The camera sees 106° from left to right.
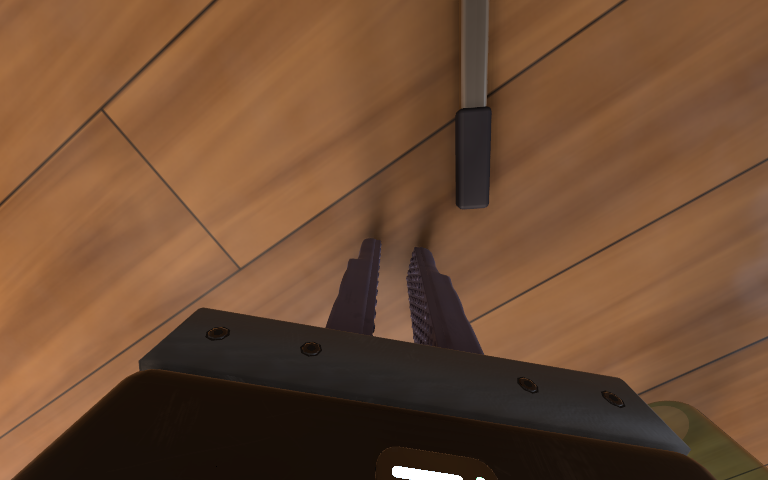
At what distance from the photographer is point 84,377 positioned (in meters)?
0.226

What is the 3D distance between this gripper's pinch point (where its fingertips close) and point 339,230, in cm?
4.0

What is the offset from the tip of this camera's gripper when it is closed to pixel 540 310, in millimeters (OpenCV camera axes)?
(100, 35, 14)

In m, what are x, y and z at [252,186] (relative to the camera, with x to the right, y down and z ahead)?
(-0.081, -0.033, 0.180)

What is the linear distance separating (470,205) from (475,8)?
9.7 cm

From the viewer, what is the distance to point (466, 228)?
18.4cm

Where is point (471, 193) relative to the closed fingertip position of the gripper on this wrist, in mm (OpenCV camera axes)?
(43, -39, -19)

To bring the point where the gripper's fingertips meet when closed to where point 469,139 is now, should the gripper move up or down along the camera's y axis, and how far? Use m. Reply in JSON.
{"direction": "up", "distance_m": 0.067}

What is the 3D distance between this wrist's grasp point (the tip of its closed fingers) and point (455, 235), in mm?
42

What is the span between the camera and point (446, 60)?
0.518ft

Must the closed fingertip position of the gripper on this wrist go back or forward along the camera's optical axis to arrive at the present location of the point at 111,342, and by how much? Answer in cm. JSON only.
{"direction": "forward", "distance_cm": 3.1}

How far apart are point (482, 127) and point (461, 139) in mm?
12

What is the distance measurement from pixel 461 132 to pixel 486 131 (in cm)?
1.3

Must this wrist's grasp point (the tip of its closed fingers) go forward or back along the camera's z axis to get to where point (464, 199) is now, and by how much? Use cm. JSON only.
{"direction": "back", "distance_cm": 1.8}

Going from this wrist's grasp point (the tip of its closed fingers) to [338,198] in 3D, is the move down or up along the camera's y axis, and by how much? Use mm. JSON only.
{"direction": "up", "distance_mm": 39}

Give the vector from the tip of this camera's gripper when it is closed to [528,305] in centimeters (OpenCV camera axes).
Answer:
(9.2, 3.1, 1.3)

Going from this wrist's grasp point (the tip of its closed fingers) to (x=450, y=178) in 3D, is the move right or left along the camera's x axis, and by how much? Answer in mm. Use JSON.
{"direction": "right", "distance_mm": 34}

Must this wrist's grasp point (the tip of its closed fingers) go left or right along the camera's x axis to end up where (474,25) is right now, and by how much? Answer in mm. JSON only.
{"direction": "right", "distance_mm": 38}

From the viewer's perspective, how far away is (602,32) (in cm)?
15.2

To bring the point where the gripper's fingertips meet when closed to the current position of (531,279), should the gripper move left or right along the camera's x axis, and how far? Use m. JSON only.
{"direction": "right", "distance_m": 0.091}
